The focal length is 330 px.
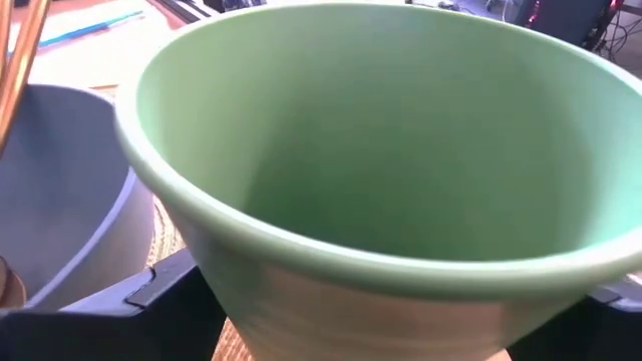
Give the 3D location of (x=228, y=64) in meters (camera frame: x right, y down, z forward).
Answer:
(-0.025, -0.030, 0.082)

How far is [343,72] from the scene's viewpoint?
100 mm

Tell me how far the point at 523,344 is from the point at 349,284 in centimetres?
6.7

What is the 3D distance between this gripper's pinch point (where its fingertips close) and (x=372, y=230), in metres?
0.015

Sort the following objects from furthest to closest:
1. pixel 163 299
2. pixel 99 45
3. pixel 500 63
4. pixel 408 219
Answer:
1. pixel 99 45
2. pixel 408 219
3. pixel 500 63
4. pixel 163 299

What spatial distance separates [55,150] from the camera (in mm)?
163

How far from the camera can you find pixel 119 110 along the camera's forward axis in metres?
0.051

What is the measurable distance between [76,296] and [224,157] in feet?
0.211

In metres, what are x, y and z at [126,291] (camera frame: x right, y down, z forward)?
(-0.039, 0.021, 0.063)

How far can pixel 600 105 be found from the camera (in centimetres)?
7.0

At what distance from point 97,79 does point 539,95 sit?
36.0 cm

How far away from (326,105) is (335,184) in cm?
2.9

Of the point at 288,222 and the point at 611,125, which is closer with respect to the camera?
the point at 611,125

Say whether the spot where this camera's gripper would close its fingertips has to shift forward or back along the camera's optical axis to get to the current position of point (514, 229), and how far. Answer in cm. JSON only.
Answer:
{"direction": "back", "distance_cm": 2.1}

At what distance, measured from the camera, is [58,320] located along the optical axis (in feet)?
0.133

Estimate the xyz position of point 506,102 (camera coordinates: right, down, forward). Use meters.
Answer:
(0.049, -0.022, 0.088)

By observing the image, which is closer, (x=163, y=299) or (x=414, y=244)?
(x=163, y=299)

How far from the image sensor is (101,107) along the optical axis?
15.1 cm

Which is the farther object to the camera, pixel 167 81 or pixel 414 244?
pixel 414 244

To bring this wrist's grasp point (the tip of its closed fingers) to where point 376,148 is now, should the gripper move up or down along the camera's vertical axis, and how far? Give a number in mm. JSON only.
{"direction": "up", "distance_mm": 30}

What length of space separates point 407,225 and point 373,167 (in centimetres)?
2.4

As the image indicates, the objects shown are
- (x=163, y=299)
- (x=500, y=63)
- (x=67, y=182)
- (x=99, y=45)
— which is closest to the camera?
(x=163, y=299)

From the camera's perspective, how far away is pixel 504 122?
9.0cm

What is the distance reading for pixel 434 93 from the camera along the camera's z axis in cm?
9.8

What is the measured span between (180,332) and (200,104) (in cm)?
5.1

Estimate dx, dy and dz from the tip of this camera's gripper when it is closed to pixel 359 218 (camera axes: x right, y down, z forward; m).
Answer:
(0.002, -0.005, 0.013)

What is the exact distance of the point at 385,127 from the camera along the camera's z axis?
10.7 centimetres
